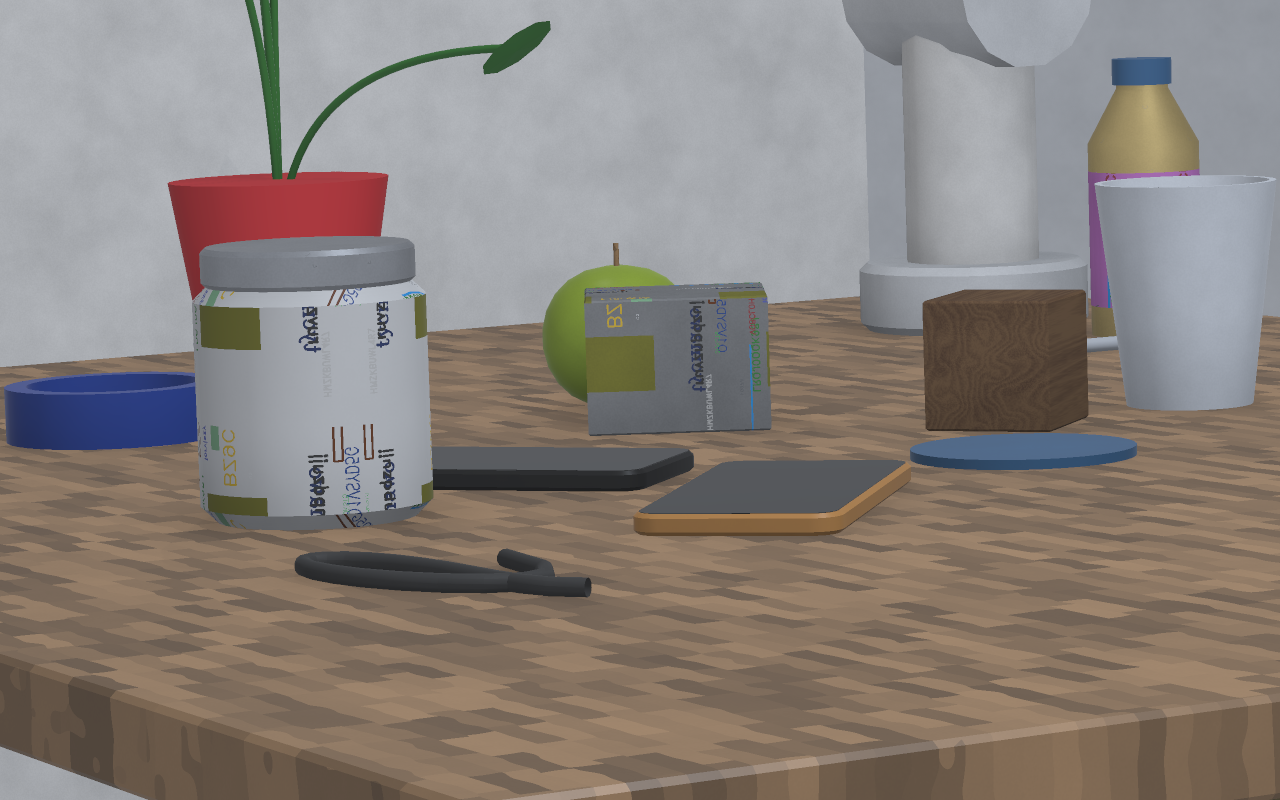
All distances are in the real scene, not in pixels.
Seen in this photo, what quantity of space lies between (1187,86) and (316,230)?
343.8cm

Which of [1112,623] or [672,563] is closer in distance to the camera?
[1112,623]

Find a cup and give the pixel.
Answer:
(1187, 285)

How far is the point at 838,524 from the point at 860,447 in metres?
0.266

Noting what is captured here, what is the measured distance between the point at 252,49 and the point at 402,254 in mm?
889

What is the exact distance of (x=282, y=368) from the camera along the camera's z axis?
69.91 inches

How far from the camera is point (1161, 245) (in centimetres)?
207.4

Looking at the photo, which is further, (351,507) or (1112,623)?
(351,507)

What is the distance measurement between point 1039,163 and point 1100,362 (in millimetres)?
3322

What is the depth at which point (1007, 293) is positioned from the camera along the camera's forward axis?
206.0cm

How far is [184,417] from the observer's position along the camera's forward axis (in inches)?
82.26

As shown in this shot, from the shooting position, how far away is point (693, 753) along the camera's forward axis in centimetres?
129.9

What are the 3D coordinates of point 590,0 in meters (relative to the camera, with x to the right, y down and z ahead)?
(-0.028, -0.229, 2.770)

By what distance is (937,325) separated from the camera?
2.035m

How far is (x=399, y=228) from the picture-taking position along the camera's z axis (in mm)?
2720

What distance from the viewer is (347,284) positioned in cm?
177.9

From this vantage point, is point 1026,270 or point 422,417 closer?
point 422,417

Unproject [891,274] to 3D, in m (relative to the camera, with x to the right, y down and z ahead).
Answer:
(0.129, -0.064, 2.475)
